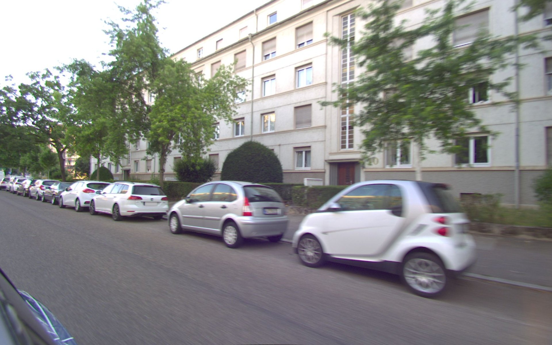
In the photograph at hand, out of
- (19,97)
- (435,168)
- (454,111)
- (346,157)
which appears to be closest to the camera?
(454,111)

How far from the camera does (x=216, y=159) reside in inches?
1109

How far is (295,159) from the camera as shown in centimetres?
2193

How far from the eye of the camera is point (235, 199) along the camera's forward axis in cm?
656

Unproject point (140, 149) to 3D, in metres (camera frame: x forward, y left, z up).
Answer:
(39.21, 17.94, 2.94)

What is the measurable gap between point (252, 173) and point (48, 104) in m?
29.1

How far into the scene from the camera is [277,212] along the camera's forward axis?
6772mm

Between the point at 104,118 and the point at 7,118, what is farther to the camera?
the point at 7,118

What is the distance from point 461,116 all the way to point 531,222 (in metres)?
3.44

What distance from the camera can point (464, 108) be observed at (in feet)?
25.0

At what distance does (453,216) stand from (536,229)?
5683mm

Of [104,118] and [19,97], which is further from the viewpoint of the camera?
[19,97]

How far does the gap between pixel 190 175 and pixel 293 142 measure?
8.28 m

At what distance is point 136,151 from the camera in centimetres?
4039

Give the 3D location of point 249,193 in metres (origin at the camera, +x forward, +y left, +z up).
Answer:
(6.53, 0.51, -0.49)

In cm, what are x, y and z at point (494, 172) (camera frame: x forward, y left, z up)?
(1364, -1060, -4)

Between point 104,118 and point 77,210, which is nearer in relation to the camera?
point 77,210

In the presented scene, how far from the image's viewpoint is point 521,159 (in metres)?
13.0

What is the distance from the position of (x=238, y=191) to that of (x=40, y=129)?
38.3 metres

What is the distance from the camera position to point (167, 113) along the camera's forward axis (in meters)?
14.8

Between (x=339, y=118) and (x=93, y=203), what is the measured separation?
1516 cm

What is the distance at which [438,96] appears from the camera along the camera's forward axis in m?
8.57

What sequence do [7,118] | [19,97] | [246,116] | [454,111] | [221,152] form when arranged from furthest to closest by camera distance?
[19,97] → [7,118] → [221,152] → [246,116] → [454,111]
